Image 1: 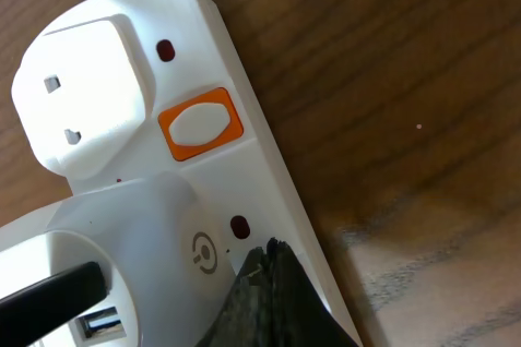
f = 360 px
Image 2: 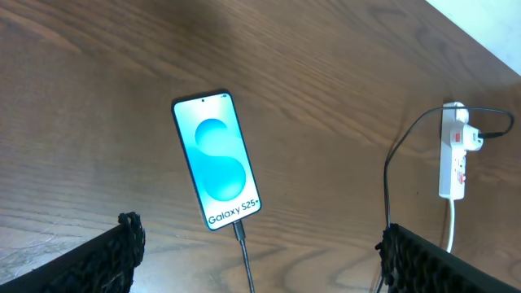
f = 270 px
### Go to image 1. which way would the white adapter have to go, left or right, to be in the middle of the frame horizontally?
right

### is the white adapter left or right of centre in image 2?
right

